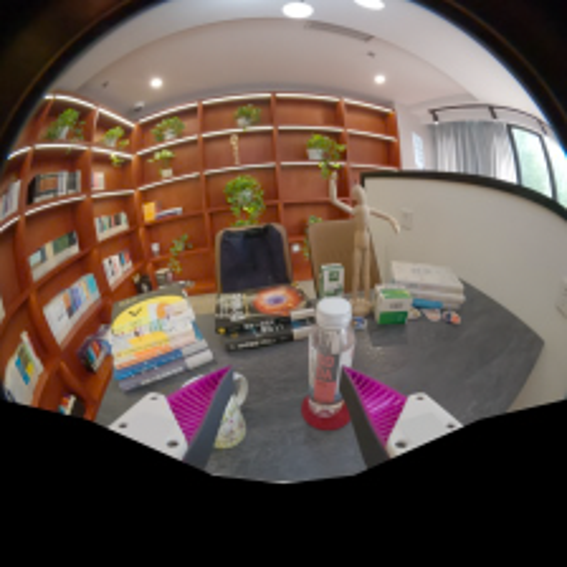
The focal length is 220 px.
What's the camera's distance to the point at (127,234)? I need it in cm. Approximately 212.9 cm.
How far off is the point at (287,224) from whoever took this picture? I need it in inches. Estimated at 98.9 in.
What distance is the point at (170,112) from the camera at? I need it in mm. Roughly 1626 mm from the viewpoint.
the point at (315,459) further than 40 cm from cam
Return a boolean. False
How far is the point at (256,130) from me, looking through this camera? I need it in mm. Roughly 1888 mm.
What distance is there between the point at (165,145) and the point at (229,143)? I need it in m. Around 0.715 m.
